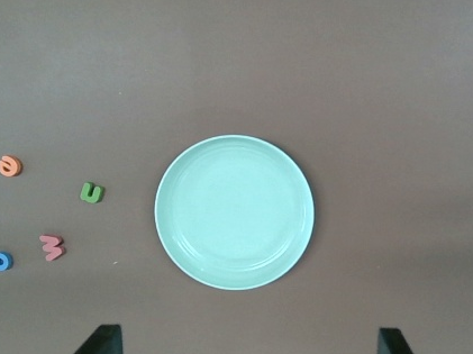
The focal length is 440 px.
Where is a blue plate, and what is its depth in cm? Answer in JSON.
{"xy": [233, 200], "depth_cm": 56.1}
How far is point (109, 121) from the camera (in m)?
0.551
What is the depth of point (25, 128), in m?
0.555
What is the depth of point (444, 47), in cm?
52.9
